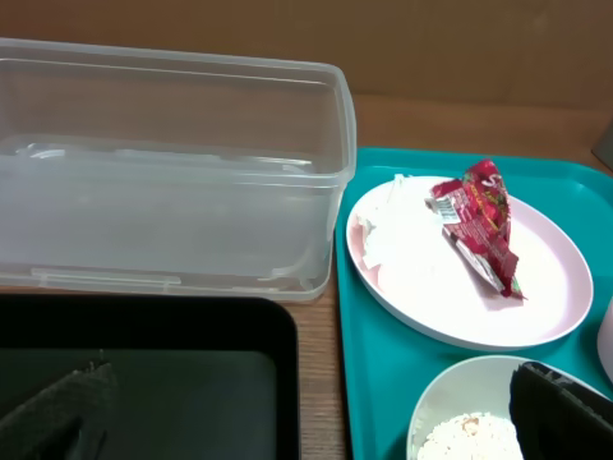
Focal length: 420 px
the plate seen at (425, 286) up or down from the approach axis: Down.
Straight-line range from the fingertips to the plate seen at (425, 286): 23.0 centimetres.
